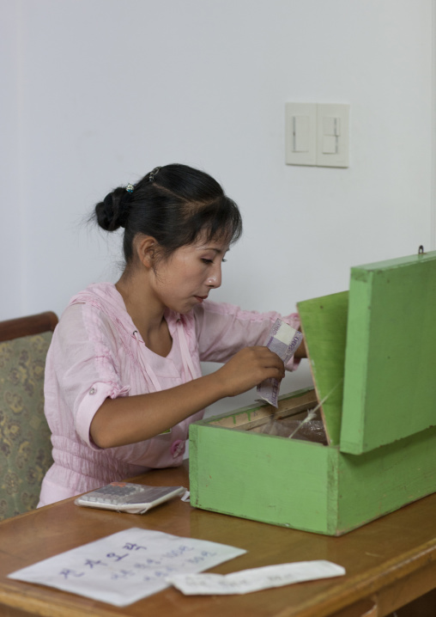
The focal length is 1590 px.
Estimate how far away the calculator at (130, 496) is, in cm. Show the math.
Endpoints: (75, 504), (185, 488)
Real span ≈ 16.4 cm
Span in the image = √((185 − 75)² + (504 − 488)²) = 111 px
Depth = focal length × real span / span in the image = 1590 × 16.4 / 111 = 234.9 cm
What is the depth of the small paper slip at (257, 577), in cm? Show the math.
Endpoints: (176, 588), (344, 570)
Real span ≈ 21.9 cm
Span in the image = √((344 − 176)² + (588 − 570)²) = 169 px
Depth = focal length × real span / span in the image = 1590 × 21.9 / 169 = 206.0 cm
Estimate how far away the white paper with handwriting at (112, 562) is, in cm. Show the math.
Endpoints: (9, 577), (243, 550)
Real span ≈ 31.3 cm
Span in the image = √((243 − 9)² + (577 − 550)²) = 236 px
Depth = focal length × real span / span in the image = 1590 × 31.3 / 236 = 210.9 cm
